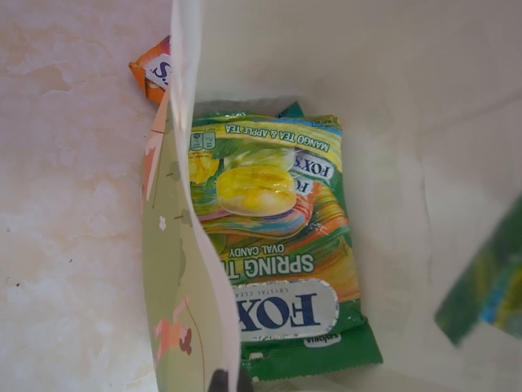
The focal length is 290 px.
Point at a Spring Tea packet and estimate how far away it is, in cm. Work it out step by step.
Position in the image: (266, 164)
Edges: (258, 115), (303, 375)
Size in the image = sqrt((303 - 258)**2 + (375 - 115)**2) = 264 px
True size ~ 15.9 cm
Depth = focal length * true size / size in the image = 290 * 15.9 / 264 = 17.5 cm
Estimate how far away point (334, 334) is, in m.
0.191
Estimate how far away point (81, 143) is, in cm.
29.7
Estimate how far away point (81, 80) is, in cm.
30.6
